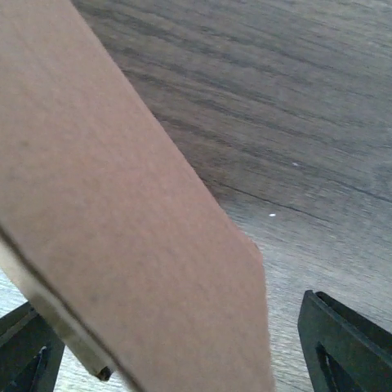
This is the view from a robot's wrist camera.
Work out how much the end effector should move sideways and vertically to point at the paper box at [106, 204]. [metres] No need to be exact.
left by 0.02 m; up by 0.04 m
